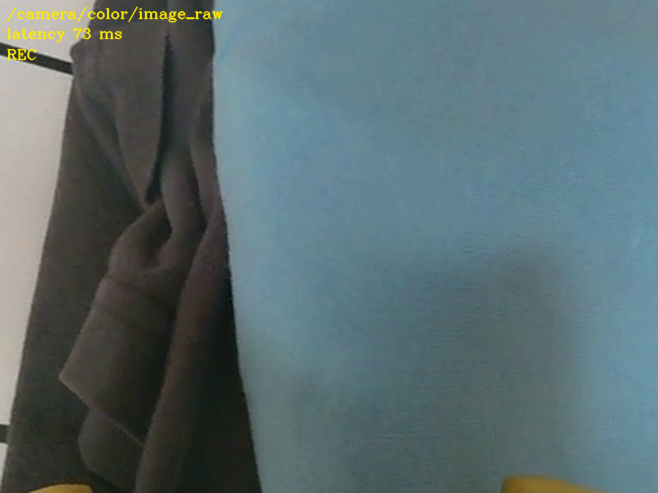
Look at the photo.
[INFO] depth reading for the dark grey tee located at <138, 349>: 12cm
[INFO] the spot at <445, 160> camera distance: 12cm
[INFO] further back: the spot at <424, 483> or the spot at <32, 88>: the spot at <32, 88>
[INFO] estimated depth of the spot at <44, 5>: 19cm
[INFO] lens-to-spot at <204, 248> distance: 13cm
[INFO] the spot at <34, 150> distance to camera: 17cm
